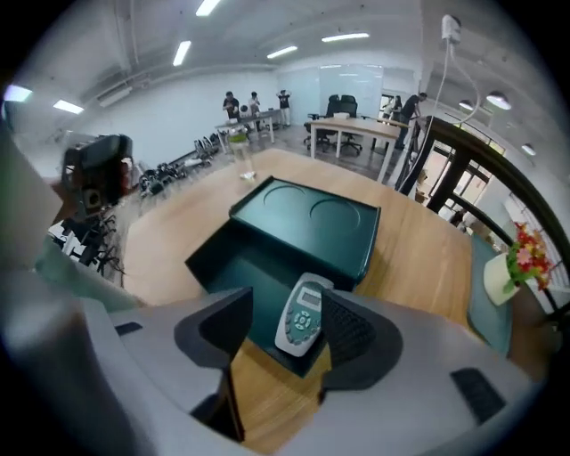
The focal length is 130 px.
(1) Is the grey remote control at (302,317) at a shallower depth than the spot at pixel (290,240)?
Solution: yep
(2) Estimate the distance between the camera and the spot at pixel (316,282). In cm, please. Number only.
Solution: 17.7
(3) Distance of the dark green box at (307,218) relative to the grey remote control at (302,317)? In cm, please. Number only.
Solution: 15.0
(4) depth check: the spot at pixel (294,129) beyond the spot at pixel (259,225)?
Solution: yep
(5) please estimate depth for the dark green box at (307,218)
In cm, please. Number only.
Solution: 22.6
(6) Estimate the camera's range to the spot at pixel (193,133). In cm, please. Number only.
Solution: 359.0
(7) Estimate the distance between the camera and the spot at pixel (398,170). In cm, please. Number only.
Solution: 185.7
